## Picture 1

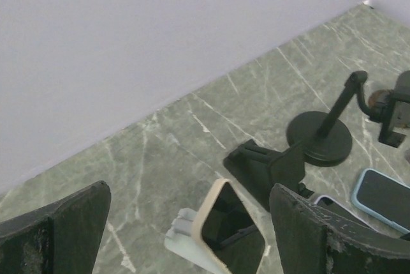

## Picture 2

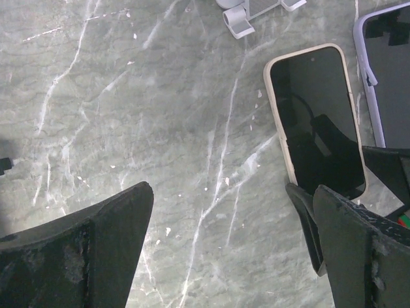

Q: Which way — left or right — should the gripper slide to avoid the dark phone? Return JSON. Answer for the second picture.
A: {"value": "left"}
